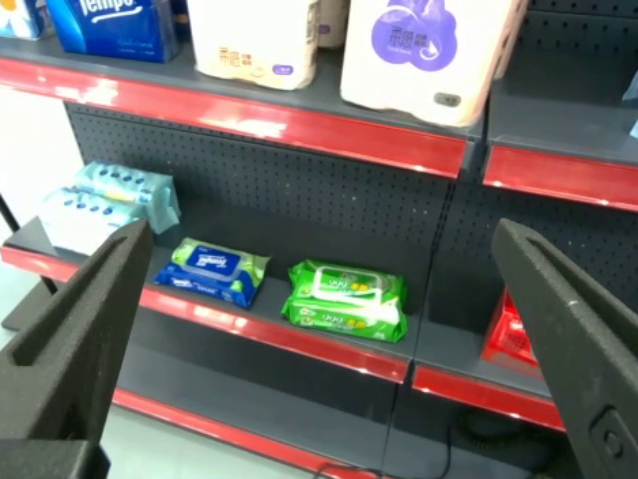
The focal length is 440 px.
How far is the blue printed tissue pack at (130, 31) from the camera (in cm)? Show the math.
Actual size ~ 15.1 cm
Opposite edges: (57, 31), (173, 31)
Size in pixels = 173 - 57 = 116 px
Distance from the camera = focal length * actual size / size in pixels = 440 * 15.1 / 116 = 57.3 cm
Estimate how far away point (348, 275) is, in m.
0.721
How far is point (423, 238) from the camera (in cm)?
83.9
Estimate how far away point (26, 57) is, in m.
0.553
